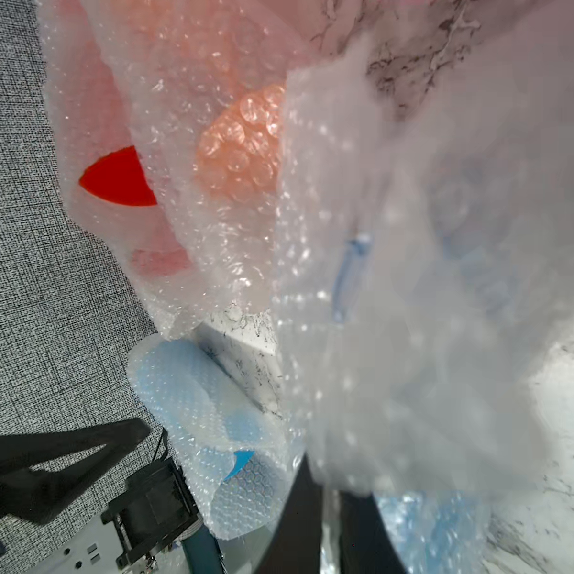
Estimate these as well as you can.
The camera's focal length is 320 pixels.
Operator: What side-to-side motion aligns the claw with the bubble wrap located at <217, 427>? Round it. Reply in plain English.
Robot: Lining my fingers up with the bubble wrap located at <217, 427> takes a sideways move of 11 cm left.
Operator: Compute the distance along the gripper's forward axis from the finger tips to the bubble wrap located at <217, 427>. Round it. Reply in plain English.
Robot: The gripper's remaining advance to be level with the bubble wrap located at <217, 427> is 14 cm.
